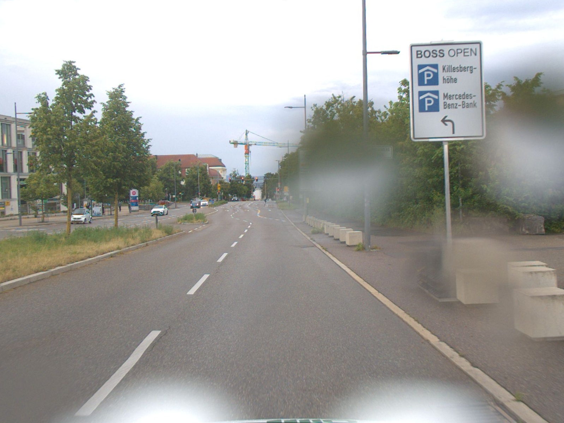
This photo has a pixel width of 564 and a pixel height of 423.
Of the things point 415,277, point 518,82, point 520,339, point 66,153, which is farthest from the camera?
point 518,82

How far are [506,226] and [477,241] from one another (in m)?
3.20

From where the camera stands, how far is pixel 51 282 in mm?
11498

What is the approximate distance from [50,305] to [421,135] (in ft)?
21.7

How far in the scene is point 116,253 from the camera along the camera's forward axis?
17302 millimetres

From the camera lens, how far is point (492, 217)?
2182cm

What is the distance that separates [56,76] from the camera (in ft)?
71.4

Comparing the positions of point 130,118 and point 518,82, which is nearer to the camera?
point 518,82

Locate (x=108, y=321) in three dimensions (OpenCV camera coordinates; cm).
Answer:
(-237, 143, 778)

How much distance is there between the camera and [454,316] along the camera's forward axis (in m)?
7.89

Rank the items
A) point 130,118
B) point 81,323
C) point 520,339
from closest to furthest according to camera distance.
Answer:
1. point 520,339
2. point 81,323
3. point 130,118

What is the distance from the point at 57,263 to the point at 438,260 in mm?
9489

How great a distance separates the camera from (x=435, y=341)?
6.65m

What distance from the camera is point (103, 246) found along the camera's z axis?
18.5 meters

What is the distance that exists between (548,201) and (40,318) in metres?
20.3

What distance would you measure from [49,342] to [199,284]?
191 inches

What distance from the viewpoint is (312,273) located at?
13.4 metres

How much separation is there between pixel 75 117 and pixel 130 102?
24.3ft

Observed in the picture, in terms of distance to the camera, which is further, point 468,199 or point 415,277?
point 468,199

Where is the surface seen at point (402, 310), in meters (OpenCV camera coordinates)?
(1.80, 1.40, 8.49)

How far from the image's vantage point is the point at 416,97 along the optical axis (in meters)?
9.74

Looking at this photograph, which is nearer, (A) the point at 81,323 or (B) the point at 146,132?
(A) the point at 81,323

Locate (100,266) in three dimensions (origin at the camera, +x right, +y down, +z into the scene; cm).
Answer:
(-464, 134, 1458)
